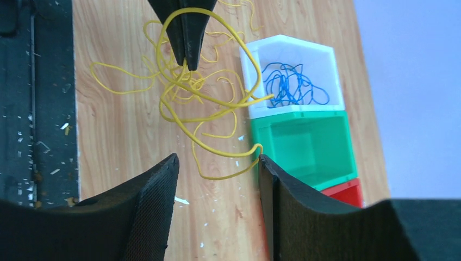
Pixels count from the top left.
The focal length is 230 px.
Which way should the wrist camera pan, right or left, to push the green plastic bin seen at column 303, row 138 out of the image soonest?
left

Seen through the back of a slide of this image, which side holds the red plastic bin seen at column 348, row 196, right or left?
left

